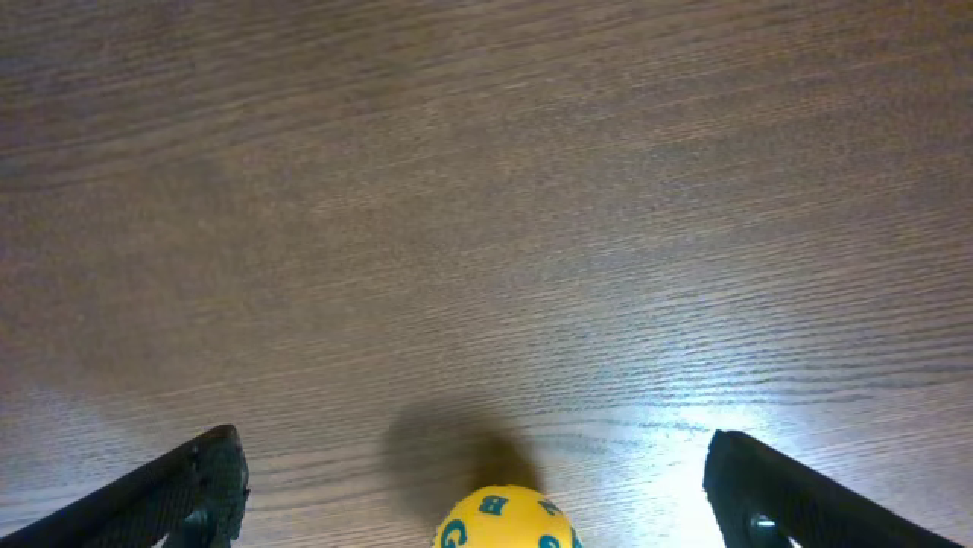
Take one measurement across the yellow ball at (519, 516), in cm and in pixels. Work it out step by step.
True size ~ 4.9 cm
Edges: (447, 516), (566, 516)
Apparent size = 566 - 447 = 119 px
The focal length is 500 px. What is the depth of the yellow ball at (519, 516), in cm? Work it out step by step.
Distance from the camera = focal length * true size / apparent size = 500 * 4.9 / 119 = 20.6 cm
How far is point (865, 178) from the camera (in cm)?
21.2
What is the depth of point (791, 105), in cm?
20.6
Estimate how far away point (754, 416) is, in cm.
23.2
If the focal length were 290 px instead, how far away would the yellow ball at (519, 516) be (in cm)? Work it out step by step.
Distance from the camera = focal length * true size / apparent size = 290 * 4.9 / 119 = 11.9 cm
